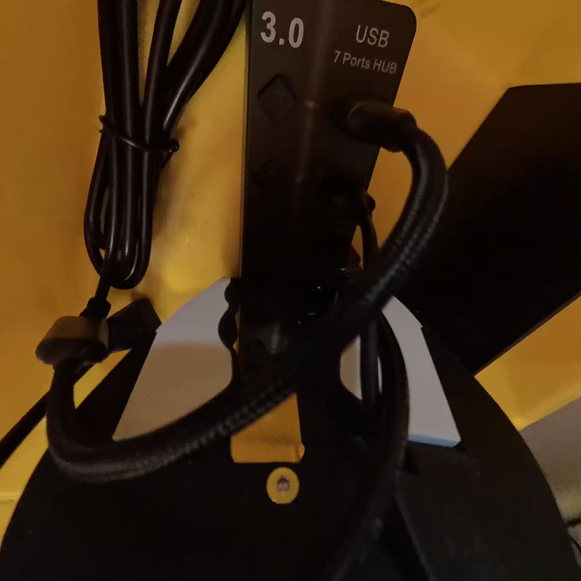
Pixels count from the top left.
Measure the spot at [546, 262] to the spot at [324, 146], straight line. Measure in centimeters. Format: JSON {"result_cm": 7.4}
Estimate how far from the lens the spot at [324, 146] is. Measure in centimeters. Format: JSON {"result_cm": 9.2}
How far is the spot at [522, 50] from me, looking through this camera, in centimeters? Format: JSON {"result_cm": 9.9}
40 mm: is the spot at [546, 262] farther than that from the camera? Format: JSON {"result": true}
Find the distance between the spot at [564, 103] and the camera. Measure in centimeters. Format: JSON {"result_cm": 8.8}
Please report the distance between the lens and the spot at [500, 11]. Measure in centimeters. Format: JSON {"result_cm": 9.2}
